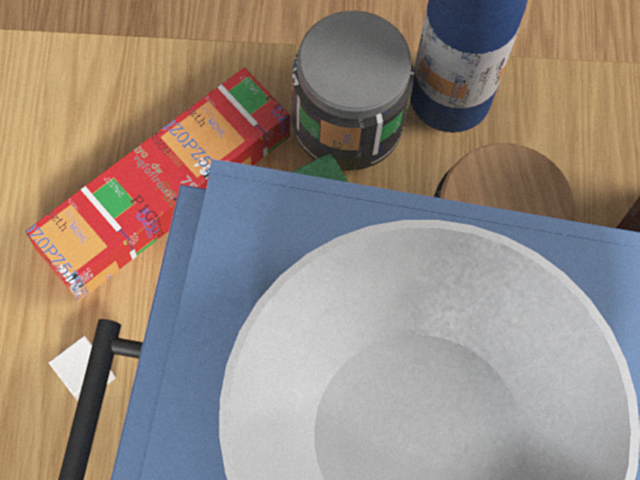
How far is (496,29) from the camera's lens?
2.365 feet

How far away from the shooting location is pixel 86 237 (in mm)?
779

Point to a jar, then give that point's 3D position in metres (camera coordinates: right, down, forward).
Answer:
[351, 89], at (0.020, -0.096, 0.756)

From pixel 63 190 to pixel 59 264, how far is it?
0.253ft

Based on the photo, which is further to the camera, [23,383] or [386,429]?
[23,383]

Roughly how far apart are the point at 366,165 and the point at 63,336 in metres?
0.237

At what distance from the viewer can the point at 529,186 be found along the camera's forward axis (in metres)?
0.731

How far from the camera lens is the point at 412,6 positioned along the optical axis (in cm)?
171.5

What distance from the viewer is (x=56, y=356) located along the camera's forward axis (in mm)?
761

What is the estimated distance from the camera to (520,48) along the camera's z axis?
66.77 inches

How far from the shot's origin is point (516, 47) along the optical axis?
5.566ft

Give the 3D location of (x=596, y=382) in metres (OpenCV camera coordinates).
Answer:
(0.096, 0.049, 0.413)

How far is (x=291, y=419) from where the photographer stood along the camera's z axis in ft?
1.391

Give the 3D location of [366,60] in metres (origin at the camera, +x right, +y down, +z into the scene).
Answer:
(0.030, -0.115, 0.764)

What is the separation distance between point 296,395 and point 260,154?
42.2 centimetres

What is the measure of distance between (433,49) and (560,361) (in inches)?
14.89

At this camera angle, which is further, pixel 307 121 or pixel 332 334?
pixel 307 121

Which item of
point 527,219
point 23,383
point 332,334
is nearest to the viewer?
point 332,334
